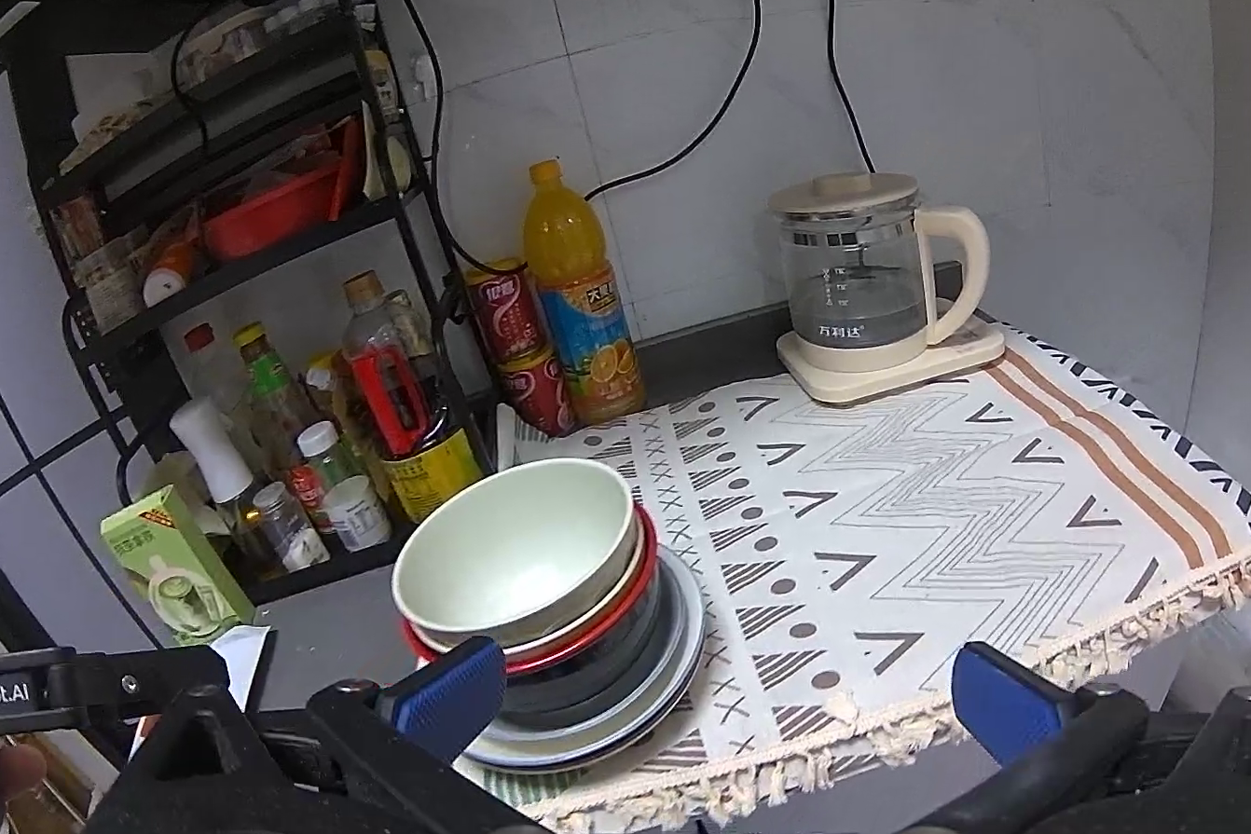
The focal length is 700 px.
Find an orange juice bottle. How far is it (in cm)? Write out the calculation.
Location: (569, 265)
Endpoints: (540, 300), (615, 280)
Apparent size = sqrt((615 - 540)^2 + (300 - 280)^2) = 78 px
Physical size ≈ 7.8 cm
Depth = focal length * physical size / apparent size = 700 * 7.8 / 78 = 70.0 cm
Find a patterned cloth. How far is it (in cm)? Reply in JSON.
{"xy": [1014, 504], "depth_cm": 51.4}
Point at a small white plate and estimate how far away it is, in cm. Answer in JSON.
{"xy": [512, 748], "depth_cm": 37.1}
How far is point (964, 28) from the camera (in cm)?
68.0
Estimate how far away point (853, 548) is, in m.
0.514
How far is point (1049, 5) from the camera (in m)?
0.679
